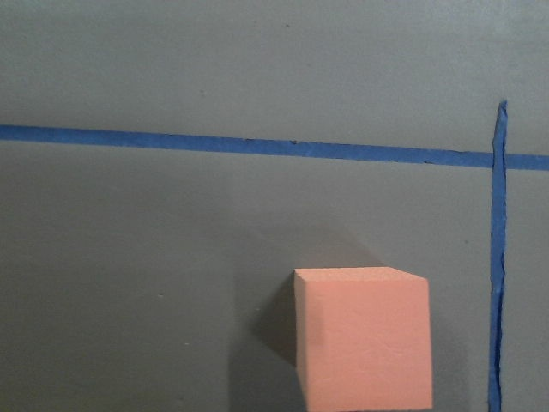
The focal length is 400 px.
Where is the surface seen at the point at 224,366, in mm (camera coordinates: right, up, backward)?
(-31, -97, -245)

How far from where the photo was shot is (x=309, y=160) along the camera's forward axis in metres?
0.256

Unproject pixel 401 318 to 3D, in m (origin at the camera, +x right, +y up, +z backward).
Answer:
(0.059, -0.052, -0.188)

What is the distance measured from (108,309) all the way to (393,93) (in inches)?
8.92

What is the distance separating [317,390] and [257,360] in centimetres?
7.0

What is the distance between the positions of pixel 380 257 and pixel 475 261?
0.202 feet

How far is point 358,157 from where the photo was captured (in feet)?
0.843

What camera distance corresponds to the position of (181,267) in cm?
24.9

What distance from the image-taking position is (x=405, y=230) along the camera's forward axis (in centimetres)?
25.5

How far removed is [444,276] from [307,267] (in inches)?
3.45

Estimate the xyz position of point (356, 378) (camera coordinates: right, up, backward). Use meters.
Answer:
(0.038, -0.079, -0.184)

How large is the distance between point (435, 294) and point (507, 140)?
112 millimetres

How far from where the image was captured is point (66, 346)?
0.796ft

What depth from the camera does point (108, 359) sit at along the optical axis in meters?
0.243

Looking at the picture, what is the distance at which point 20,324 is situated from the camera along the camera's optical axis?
0.797ft

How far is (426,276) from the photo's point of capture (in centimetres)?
25.3

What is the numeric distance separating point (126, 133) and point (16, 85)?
77mm

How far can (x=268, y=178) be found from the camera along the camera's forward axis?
0.254 meters
